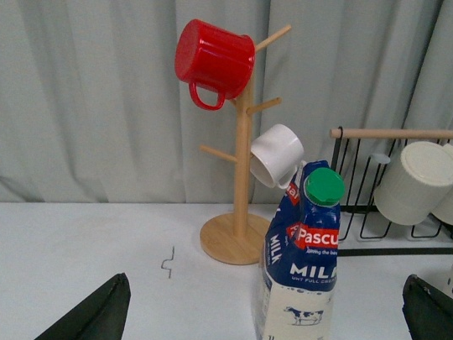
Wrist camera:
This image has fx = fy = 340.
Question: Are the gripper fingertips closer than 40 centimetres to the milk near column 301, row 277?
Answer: yes

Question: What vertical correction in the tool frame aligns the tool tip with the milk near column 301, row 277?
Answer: 12.6 centimetres down

